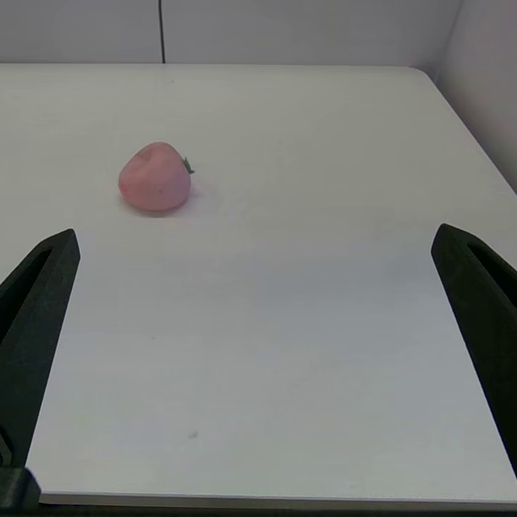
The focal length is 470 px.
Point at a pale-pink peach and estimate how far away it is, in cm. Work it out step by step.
Location: (155, 182)
Endpoints: (132, 205), (181, 157)
Apparent span = sqrt((181 - 132)**2 + (205 - 157)**2) = 69 px
Real span ~ 6.2 cm
Distance = focal length * real span / apparent span = 470 * 6.2 / 69 = 42.2 cm
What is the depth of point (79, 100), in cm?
59.8
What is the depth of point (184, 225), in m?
0.402
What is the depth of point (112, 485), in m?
0.241
